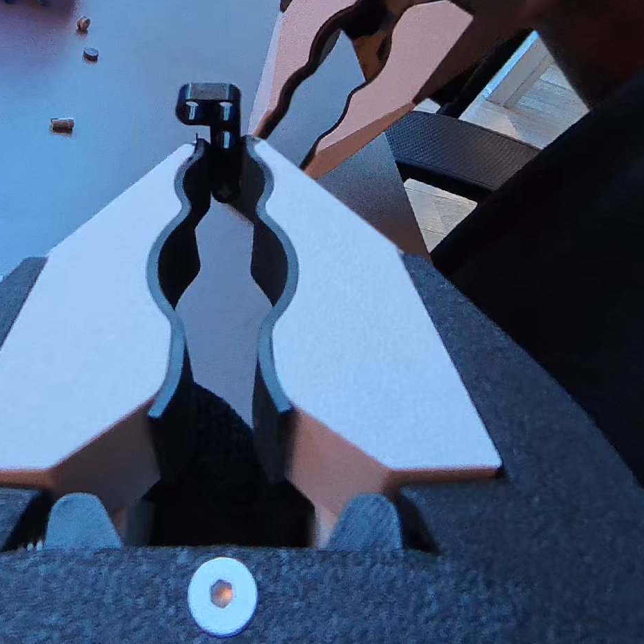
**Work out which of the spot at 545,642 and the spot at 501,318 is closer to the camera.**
The spot at 545,642.

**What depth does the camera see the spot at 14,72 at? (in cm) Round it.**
23 centimeters.

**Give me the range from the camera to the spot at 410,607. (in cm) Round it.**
6 centimeters.

